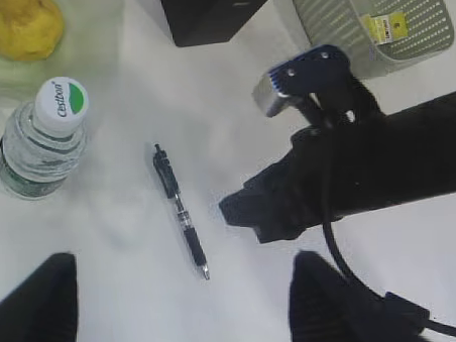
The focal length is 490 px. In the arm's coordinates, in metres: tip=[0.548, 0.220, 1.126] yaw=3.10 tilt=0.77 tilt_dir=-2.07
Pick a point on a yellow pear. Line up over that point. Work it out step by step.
Yellow pear: at (19, 19)
Going straight down, the gripper lands at: (20, 304)
Error right in the picture: about -0.031 m
Error up in the picture: about 0.238 m
Picture right, in the arm's axes = (cos(yaw), sin(yaw)) = (cos(3.10), sin(3.10)) = (-0.999, 0.042)
Picture up, in the arm's axes = (-sin(yaw), cos(yaw)) = (-0.042, -0.999)
Move = error right * picture right + error up * picture up = -0.031 * (-0.999, 0.042) + 0.238 * (-0.042, -0.999) = (0.021, -0.239) m
New position = tip + move = (0.548, 0.220) + (0.021, -0.239) = (0.569, -0.019) m
Length of the move = sqrt(0.021^2 + (-0.239)^2) = 0.240 m
Lined up before moving (within 0.02 m)? 0.240 >= 0.02, so no
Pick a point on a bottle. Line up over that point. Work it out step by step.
Bottle: at (44, 137)
Going straight down, the gripper lands at: (20, 304)
Error right in the picture: about -0.011 m (as if seen from straight overhead; perspective puts the point's pixel right of the landing spot)
Error up in the picture: about 0.104 m
Picture right, in the arm's axes = (cos(yaw), sin(yaw)) = (cos(3.10), sin(3.10)) = (-0.999, 0.042)
Picture up, in the arm's axes = (-sin(yaw), cos(yaw)) = (-0.042, -0.999)
Move = error right * picture right + error up * picture up = -0.011 * (-0.999, 0.042) + 0.104 * (-0.042, -0.999) = (0.007, -0.104) m
New position = tip + move = (0.548, 0.220) + (0.007, -0.104) = (0.555, 0.116) m
Length of the move = sqrt(0.007^2 + (-0.104)^2) = 0.104 m
Lined up before moving (within 0.02 m)? 0.104 >= 0.02, so no
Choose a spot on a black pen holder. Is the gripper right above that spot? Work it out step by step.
Black pen holder: at (203, 16)
Going straight down, the gripper lands at: (20, 304)
Error right in the picture: about 0.145 m
Error up in the picture: about 0.285 m
Picture right, in the arm's axes = (cos(yaw), sin(yaw)) = (cos(3.10), sin(3.10)) = (-0.999, 0.042)
Picture up, in the arm's axes = (-sin(yaw), cos(yaw)) = (-0.042, -0.999)
Move = error right * picture right + error up * picture up = 0.145 * (-0.999, 0.042) + 0.285 * (-0.042, -0.999) = (-0.157, -0.279) m
New position = tip + move = (0.548, 0.220) + (-0.157, -0.279) = (0.391, -0.059) m
Length of the move = sqrt((-0.157)^2 + (-0.279)^2) = 0.320 m
Lined up (within 0.02 m)? 0.320 >= 0.02, so no
